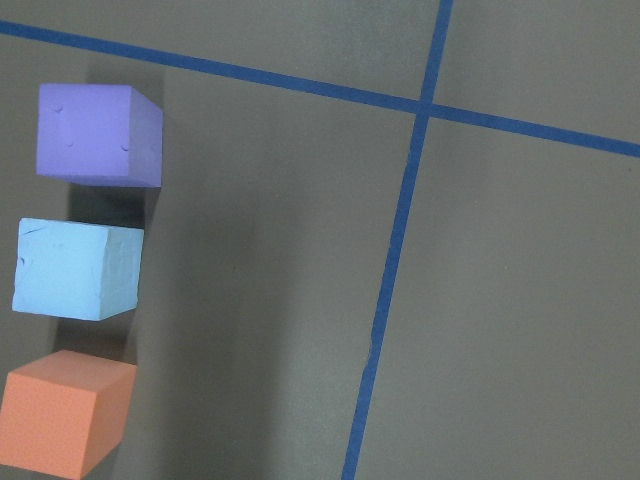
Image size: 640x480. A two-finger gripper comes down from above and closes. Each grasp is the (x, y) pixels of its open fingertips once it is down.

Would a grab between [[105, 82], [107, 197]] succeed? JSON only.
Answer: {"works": true}

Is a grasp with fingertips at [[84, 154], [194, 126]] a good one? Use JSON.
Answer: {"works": false, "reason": "finger_hits_object"}

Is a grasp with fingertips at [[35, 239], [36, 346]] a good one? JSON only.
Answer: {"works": false, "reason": "finger_hits_object"}

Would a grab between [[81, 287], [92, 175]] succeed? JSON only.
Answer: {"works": false, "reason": "finger_hits_object"}

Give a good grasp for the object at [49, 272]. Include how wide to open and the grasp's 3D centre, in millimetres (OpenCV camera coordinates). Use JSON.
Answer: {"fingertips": [[75, 320], [92, 212]], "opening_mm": 77, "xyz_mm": [-166, 20, 324]}

